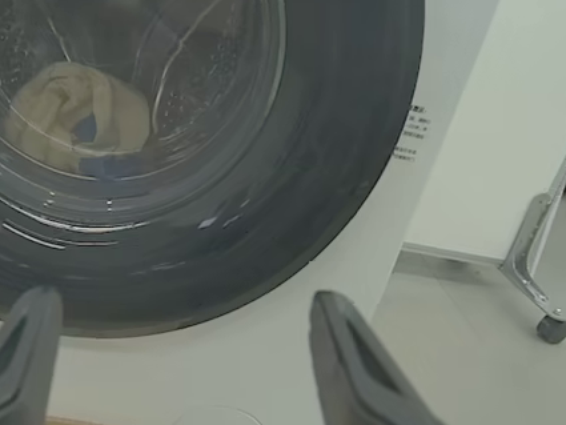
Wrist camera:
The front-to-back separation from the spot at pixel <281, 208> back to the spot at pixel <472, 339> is 69.6 centimeters.
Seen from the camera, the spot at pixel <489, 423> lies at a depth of 99.3 centimeters.
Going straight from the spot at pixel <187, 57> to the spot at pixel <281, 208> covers 14.7 centimeters.
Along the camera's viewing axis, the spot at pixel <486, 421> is 99.1 centimeters out.
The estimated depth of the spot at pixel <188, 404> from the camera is 62.4 centimeters.
